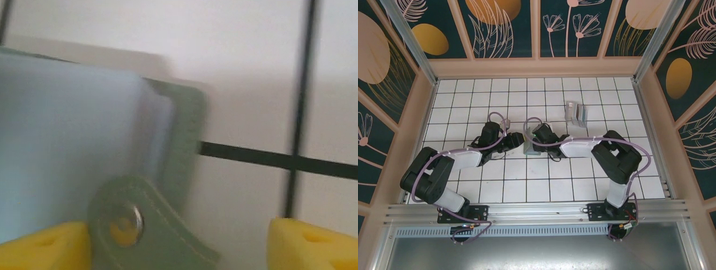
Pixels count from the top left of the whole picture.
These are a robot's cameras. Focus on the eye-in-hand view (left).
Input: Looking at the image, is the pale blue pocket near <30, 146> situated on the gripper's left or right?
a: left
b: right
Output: a
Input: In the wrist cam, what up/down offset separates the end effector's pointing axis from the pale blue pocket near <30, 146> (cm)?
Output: up: 1.6 centimetres
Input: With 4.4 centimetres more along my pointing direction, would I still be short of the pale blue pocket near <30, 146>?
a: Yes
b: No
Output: b
